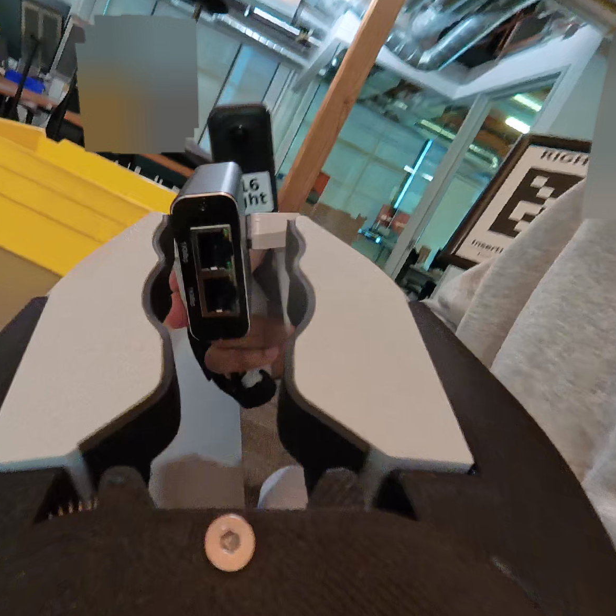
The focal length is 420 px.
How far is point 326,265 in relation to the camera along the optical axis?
0.106m

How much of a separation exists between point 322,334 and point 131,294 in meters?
0.042

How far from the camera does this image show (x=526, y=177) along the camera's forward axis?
2.810ft

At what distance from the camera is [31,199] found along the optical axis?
1.153ft

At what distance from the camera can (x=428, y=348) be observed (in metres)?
0.088

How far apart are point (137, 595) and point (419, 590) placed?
1.21 inches

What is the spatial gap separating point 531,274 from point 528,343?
0.073m

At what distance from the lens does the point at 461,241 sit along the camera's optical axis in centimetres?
86.7

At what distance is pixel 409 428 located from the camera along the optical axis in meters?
0.074

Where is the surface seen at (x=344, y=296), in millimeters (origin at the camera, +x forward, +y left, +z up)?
(98, -7, 4)

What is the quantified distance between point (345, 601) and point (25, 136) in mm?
614

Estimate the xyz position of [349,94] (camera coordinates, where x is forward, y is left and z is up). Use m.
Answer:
(2.740, -0.267, 1.445)

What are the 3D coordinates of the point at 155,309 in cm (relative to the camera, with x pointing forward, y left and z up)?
(9.3, 3.5, 0.0)

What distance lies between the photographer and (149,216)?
0.385 ft

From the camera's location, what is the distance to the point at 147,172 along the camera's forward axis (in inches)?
66.36

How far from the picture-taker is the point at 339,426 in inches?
2.83
